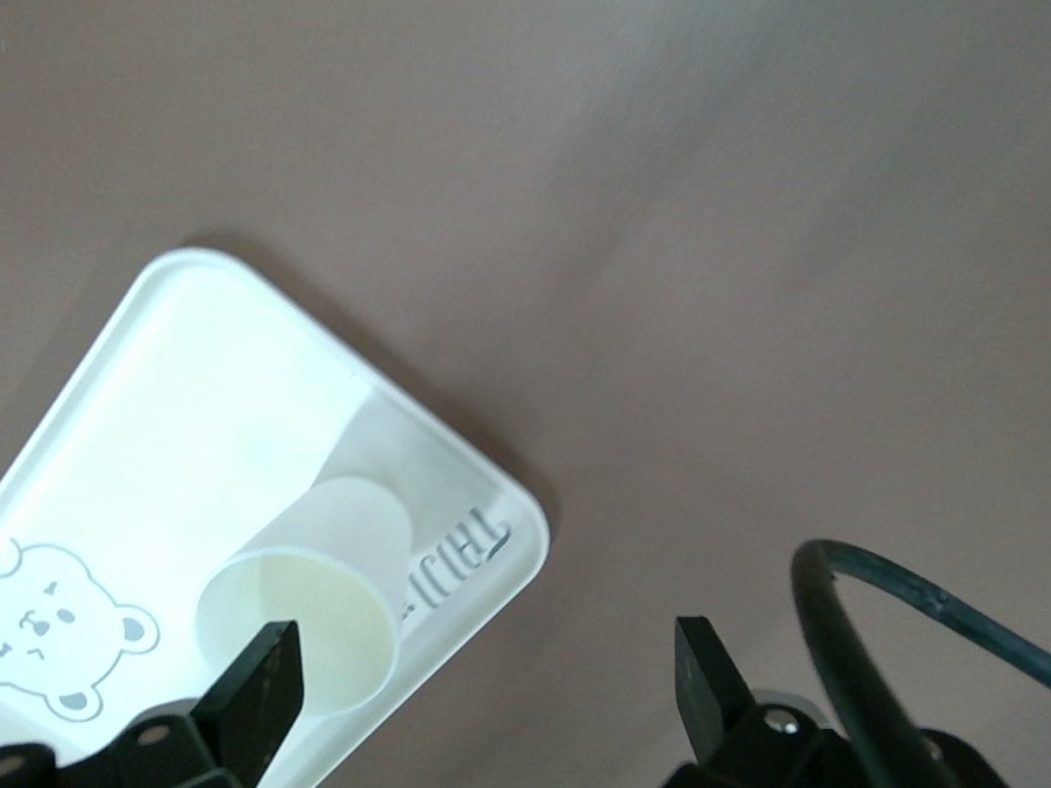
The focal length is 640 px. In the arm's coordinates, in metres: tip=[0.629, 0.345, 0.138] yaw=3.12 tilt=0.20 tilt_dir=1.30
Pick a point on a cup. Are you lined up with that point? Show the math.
Cup: pixel (314, 616)
Going straight down, the gripper lands at: (517, 433)
Offset right in the image ≈ -0.084 m
Offset up in the image ≈ -0.063 m
Image right, in the arm's axes = (cos(yaw), sin(yaw)) = (cos(3.12), sin(3.12)) = (-1.000, 0.022)
Image up, in the arm's axes = (-sin(yaw), cos(yaw)) = (-0.022, -1.000)
Move = offset right × image right + offset up × image up = -0.084 × (-1.000, 0.022) + (-0.063) × (-0.022, -1.000) = (0.085, 0.061) m
Goal = tip + move = (0.629, 0.345) + (0.085, 0.061) = (0.714, 0.406) m
Length of the move = √(0.085² + 0.061²) = 0.105 m
Lined up (within 0.02 m)? 0.105 ≥ 0.02, so no
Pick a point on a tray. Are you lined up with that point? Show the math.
Tray: pixel (181, 412)
Going straight down, the gripper lands at: (517, 433)
Offset right in the image ≈ -0.156 m
Offset up in the image ≈ 0.012 m
Image right, in the arm's axes = (cos(yaw), sin(yaw)) = (cos(3.12), sin(3.12)) = (-1.000, 0.022)
Image up, in the arm's axes = (-sin(yaw), cos(yaw)) = (-0.022, -1.000)
Move = offset right × image right + offset up × image up = -0.156 × (-1.000, 0.022) + 0.012 × (-0.022, -1.000) = (0.156, -0.015) m
Goal = tip + move = (0.629, 0.345) + (0.156, -0.015) = (0.785, 0.330) m
Length of the move = √(0.156² + (-0.015)²) = 0.157 m
Lined up (within 0.02 m)? 0.157 ≥ 0.02, so no
